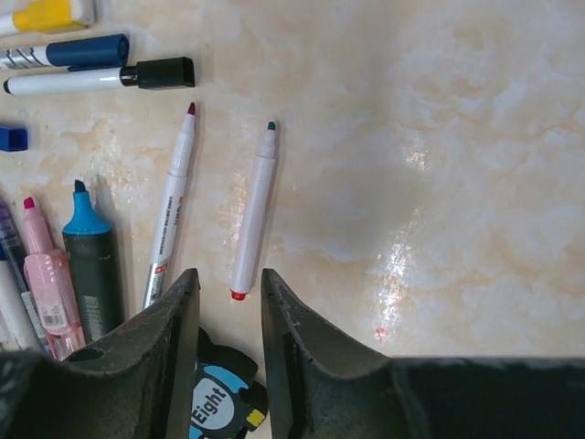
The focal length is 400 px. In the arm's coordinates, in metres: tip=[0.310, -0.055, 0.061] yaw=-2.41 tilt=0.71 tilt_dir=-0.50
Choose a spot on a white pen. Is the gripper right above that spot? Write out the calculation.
White pen: pixel (250, 233)
Spot straight below the gripper: (258, 246)
Gap right in the picture ≈ -0.003 m
Gap up in the picture ≈ 0.007 m
Picture right, in the arm's axes = (cos(yaw), sin(yaw)) = (cos(-2.41), sin(-2.41)) = (-0.744, -0.668)
Picture up, in the arm's axes = (-sin(yaw), cos(yaw)) = (0.668, -0.744)
Move = gap right × picture right + gap up × picture up = -0.003 × (-0.744, -0.668) + 0.007 × (0.668, -0.744) = (0.007, -0.003) m
Target = tip + move = (0.310, -0.055) + (0.007, -0.003) = (0.317, -0.058) m
Length of the move = √(0.007² + (-0.003)²) = 0.008 m
Lined up (within 0.02 m)? 0.008 < 0.02, so yes
